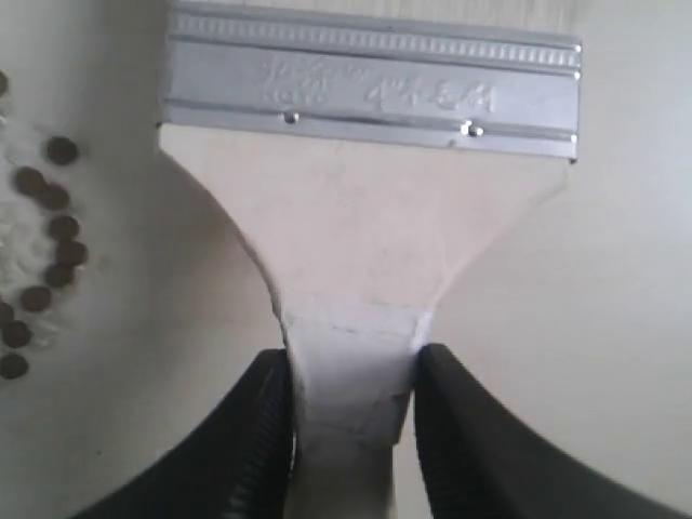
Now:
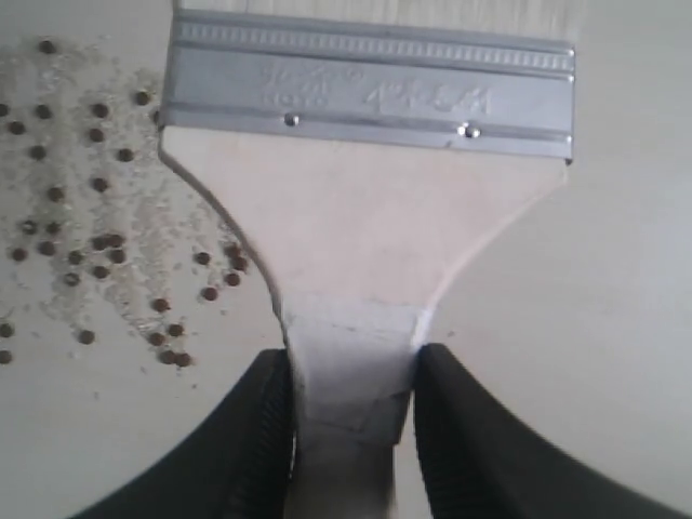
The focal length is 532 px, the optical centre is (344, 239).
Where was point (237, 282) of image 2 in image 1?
[22, 367]
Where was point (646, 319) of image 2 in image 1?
out of view
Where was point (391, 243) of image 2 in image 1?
moved
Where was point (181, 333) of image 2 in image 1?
out of view
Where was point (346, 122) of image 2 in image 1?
moved
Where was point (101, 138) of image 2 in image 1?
out of view
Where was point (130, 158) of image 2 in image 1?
out of view
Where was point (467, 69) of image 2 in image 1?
moved
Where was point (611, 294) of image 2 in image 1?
[688, 246]
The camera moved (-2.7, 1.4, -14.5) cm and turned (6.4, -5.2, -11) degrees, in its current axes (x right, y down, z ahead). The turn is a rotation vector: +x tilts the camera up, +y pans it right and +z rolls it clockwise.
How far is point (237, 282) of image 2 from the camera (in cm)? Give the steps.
Same point in image 1: (22, 367)
Lens distortion: small
With the camera's turn undone = (22, 367) rotated by (-6.4, 5.2, 11) degrees = (54, 364)
Disparity in x = 54 - 237 = -183 px
Pixels from centre = 54 - 344 = -290 px
Depth = (focal length · move right - pixels from centre · move ahead) / disparity = (532 · (-2.7) - (-290) · (-14.5)) / (-183) = (-1436.4 - 4205) / (-183) = -5641.4 / (-183) = 30.8 cm
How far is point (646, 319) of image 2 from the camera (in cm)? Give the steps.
Same point in image 1: out of view, so can't triangulate
Estimated depth ≈ 31.7 cm
